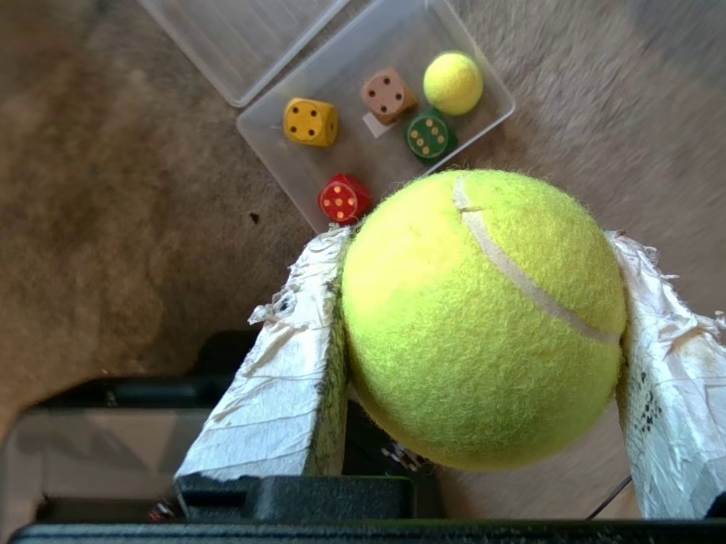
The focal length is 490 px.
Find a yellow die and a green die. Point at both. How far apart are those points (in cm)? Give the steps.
Yellow die: pixel (310, 125), depth ≈ 56.5 cm
Green die: pixel (431, 140), depth ≈ 55.6 cm
Difference across the image ≈ 14.3 cm
Depth difference = 56.5 − 55.6 = 0.9 cm
Distance = √(difference across the image² + depth difference²) = √(14.3² + 0.9²) = 14.3 cm
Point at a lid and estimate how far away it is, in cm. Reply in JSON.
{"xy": [240, 36], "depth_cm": 60.4}
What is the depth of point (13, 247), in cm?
70.8
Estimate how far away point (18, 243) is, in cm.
70.6
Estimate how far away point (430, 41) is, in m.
0.578
